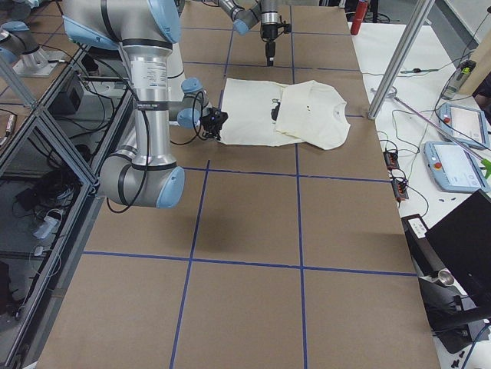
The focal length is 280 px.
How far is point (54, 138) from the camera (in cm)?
169.4
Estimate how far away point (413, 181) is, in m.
1.35
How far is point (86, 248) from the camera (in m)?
1.05
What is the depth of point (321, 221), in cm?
111.4
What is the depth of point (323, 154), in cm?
131.5
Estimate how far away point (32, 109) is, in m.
1.52
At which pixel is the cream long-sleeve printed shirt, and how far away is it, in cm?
(259, 112), 146.7 cm
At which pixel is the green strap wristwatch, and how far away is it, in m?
(415, 70), 1.866 m
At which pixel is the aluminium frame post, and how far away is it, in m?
(422, 13), 1.012 m
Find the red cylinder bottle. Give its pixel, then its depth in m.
(360, 12), 1.989 m
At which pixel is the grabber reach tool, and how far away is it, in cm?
(486, 164), 133.2 cm
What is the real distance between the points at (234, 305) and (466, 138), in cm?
142.6
